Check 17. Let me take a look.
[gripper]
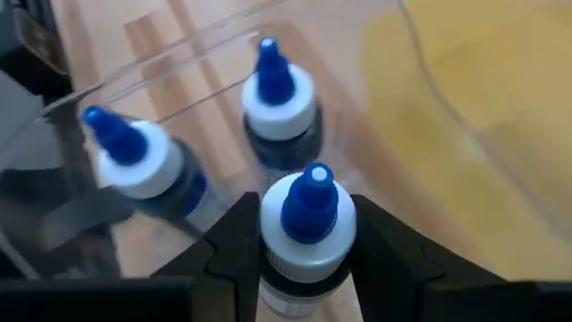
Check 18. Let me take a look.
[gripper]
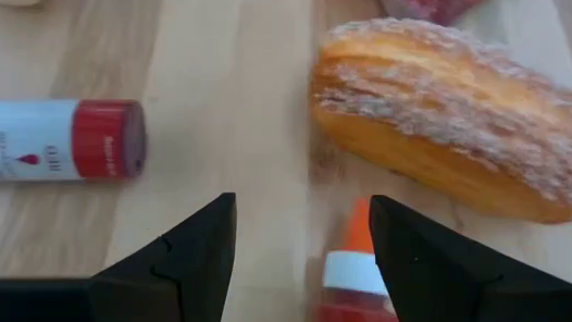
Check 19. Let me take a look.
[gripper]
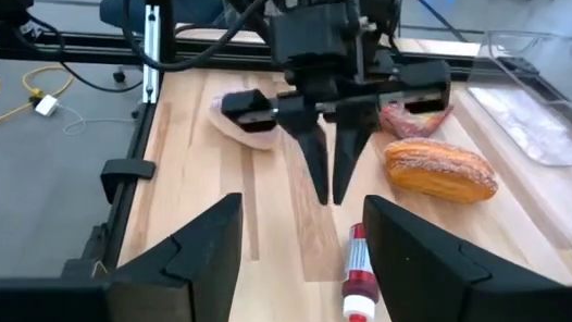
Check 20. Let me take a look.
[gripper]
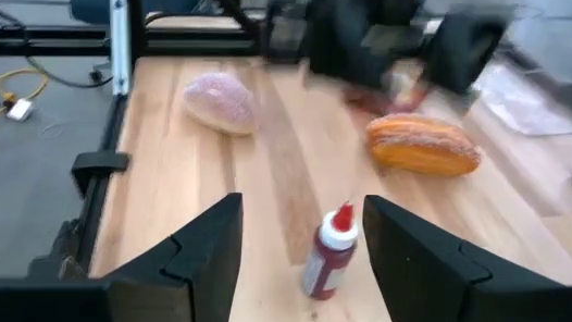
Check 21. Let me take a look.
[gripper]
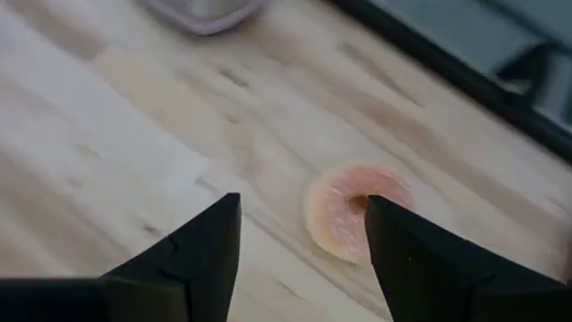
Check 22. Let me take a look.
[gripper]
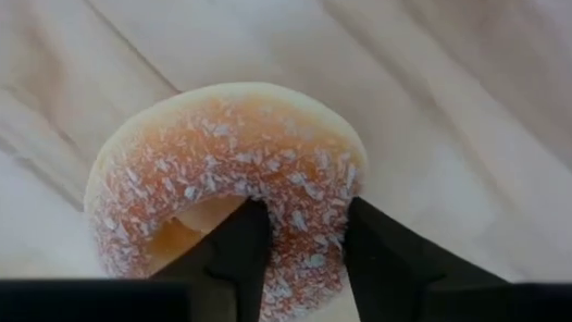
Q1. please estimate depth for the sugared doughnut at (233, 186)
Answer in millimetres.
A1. Its depth is about 90 millimetres.

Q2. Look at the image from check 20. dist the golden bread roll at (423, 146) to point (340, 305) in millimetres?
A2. 213 millimetres

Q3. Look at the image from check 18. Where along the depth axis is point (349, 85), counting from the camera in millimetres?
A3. Its depth is about 149 millimetres.

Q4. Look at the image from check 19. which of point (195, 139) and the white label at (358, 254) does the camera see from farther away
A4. I'd go with point (195, 139).

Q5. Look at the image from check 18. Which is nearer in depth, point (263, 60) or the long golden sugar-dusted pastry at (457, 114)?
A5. Should be the long golden sugar-dusted pastry at (457, 114).

